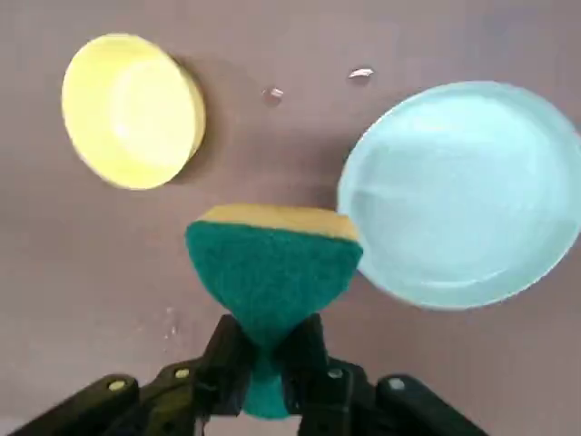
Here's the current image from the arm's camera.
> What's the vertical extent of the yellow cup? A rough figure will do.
It's 4 centimetres tall.
